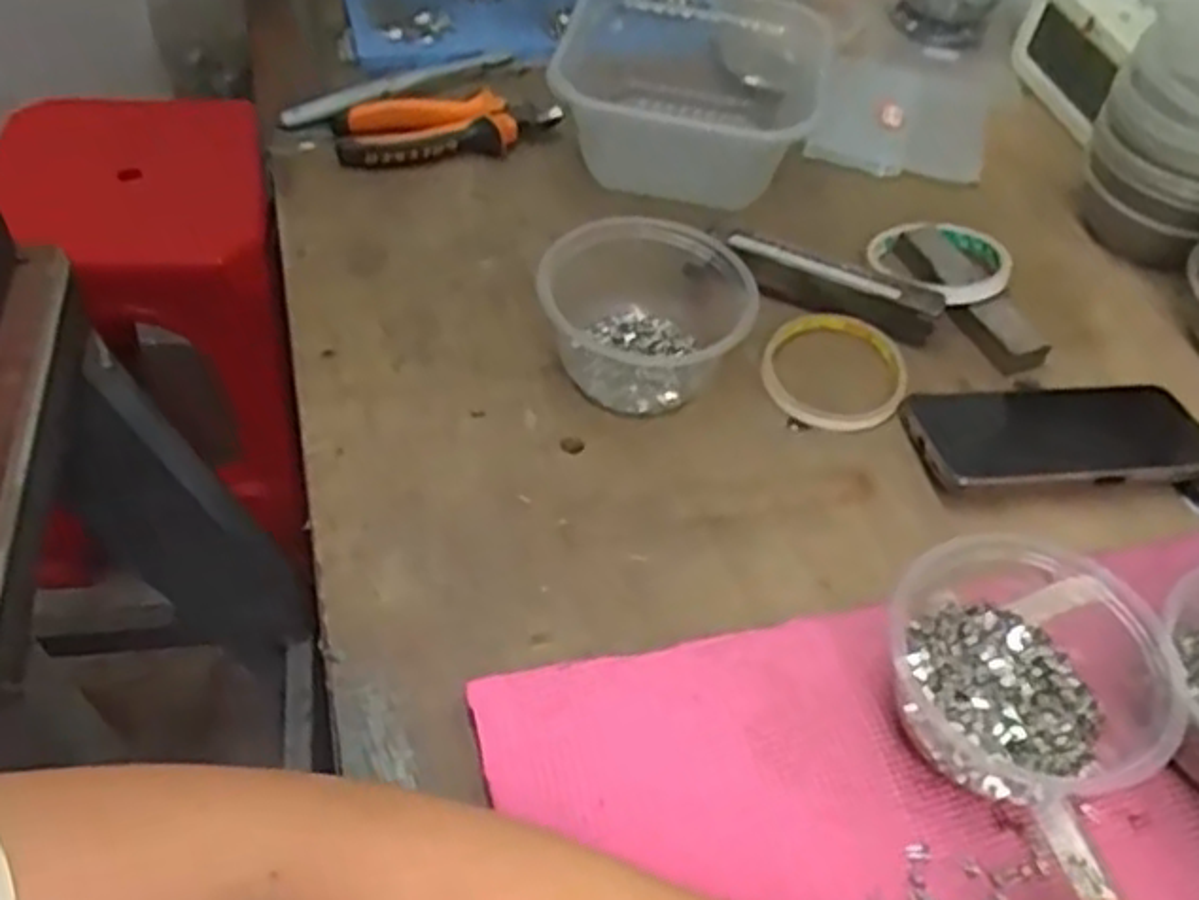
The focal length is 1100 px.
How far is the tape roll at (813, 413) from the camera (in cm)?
63.0
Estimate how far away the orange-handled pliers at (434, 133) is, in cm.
73.2
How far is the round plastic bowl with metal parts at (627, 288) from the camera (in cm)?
60.3
